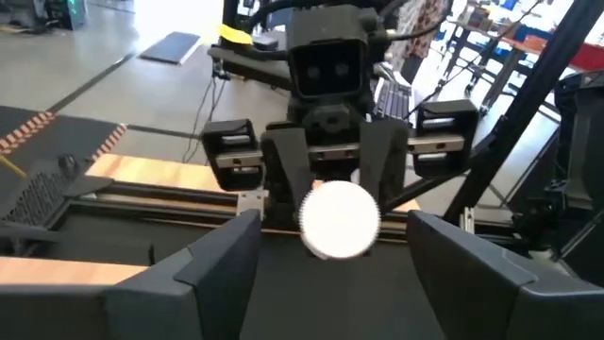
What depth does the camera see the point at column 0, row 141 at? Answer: Roughly 180.7 cm.
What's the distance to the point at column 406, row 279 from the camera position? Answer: Roughly 55.9 cm.
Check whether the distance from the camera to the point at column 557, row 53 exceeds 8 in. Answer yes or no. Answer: Yes.
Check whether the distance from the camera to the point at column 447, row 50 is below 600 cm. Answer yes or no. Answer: Yes.
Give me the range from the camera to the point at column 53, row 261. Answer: Roughly 29.5 cm.
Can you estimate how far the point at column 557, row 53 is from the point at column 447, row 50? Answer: Roughly 468.1 cm.
